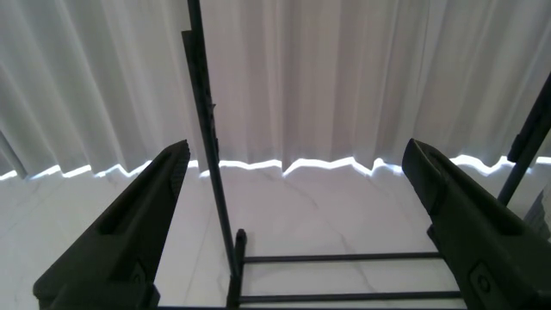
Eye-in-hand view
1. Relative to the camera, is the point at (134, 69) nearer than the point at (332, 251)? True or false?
false
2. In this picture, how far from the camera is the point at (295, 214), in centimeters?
114.1 centimeters
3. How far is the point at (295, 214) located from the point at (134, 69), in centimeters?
94.2 centimeters
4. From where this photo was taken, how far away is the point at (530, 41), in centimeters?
108.1 centimeters
